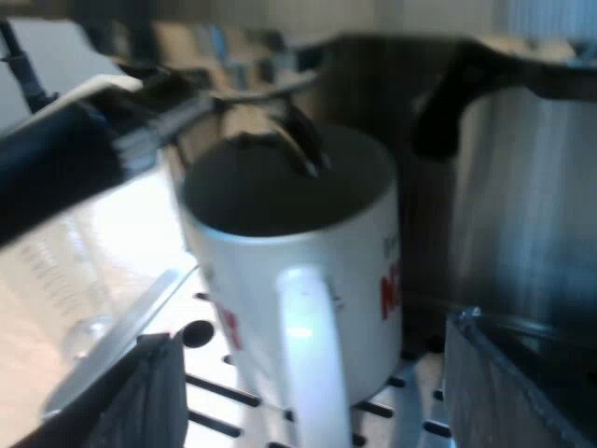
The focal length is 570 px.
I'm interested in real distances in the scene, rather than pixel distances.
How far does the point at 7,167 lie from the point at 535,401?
12.2 cm

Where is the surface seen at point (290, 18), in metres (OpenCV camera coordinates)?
(-0.003, -0.036, 0.096)

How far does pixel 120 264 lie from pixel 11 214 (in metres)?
0.295

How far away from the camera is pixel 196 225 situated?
189 millimetres

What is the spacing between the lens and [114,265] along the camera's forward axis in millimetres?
422

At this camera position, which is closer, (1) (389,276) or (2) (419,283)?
(1) (389,276)

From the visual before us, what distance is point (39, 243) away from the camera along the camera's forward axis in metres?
0.294

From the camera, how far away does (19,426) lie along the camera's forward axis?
0.322 m

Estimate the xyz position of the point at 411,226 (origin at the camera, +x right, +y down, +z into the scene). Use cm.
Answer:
(4.6, -0.3, 24.7)

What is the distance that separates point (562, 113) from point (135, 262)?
0.319m

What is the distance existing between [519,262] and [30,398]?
0.924 ft

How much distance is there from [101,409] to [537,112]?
0.541 feet

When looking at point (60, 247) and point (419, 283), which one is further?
point (60, 247)

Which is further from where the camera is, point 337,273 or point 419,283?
point 419,283

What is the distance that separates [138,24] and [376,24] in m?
0.049

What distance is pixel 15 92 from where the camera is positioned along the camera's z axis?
1761 mm

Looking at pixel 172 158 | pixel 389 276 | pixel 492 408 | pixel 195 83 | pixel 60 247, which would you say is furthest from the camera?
pixel 60 247

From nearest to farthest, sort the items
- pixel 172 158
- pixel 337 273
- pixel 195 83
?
pixel 195 83 < pixel 337 273 < pixel 172 158

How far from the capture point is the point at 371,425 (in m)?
0.232

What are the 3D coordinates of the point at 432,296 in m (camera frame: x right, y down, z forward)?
(0.059, 0.029, 0.270)

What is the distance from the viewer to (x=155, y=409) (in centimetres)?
9.7

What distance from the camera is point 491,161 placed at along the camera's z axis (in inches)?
8.21

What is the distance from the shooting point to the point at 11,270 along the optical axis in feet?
0.986
